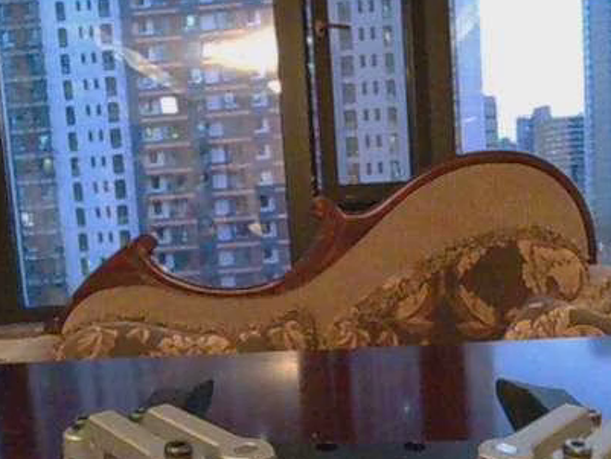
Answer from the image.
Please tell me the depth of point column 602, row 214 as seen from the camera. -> 2.27 m from the camera.
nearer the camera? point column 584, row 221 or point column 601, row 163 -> It looks like point column 584, row 221 is nearer.
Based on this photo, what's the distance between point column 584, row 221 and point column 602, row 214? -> That's roughly 0.81 m.
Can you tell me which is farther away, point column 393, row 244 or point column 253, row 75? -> Point column 253, row 75, by depth.
